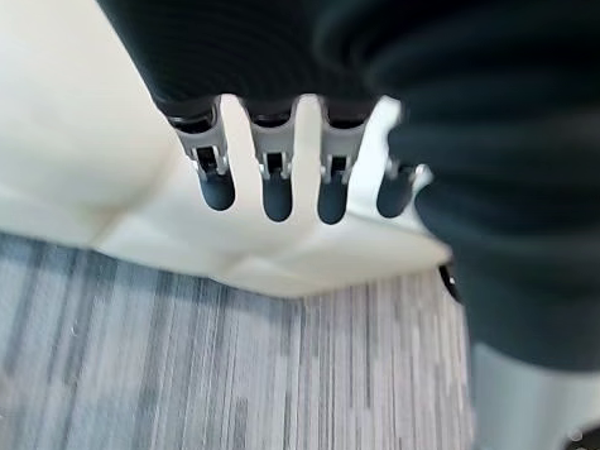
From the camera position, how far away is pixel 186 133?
0.149 meters

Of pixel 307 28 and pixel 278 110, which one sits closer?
pixel 307 28

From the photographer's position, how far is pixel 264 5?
0.071 meters

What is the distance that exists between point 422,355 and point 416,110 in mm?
1042

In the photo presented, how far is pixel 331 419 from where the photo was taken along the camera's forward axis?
0.788m

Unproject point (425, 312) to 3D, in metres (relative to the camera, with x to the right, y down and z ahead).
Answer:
(0.344, 0.241, 1.041)

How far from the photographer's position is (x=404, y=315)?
0.993 metres

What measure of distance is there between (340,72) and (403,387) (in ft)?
3.211

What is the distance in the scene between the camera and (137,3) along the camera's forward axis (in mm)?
74

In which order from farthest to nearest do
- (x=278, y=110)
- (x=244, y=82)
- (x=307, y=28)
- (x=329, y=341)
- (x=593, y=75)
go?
(x=329, y=341), (x=278, y=110), (x=244, y=82), (x=307, y=28), (x=593, y=75)

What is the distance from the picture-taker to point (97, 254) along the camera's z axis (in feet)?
2.121

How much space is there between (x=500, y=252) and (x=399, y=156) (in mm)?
25

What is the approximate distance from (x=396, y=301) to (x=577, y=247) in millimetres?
979

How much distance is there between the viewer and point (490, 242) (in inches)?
2.30

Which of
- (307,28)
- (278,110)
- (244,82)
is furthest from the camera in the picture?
(278,110)

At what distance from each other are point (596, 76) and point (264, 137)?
12.6 centimetres

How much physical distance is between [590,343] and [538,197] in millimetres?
26

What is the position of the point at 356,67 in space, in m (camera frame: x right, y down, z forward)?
(0.010, -0.027, 0.071)

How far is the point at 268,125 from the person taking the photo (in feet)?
0.506

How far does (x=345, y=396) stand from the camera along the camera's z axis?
2.694 feet

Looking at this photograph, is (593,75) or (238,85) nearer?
(593,75)

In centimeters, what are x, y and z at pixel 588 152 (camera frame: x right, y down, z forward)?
(3.6, -0.9, 4.7)

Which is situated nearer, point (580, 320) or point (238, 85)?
point (580, 320)
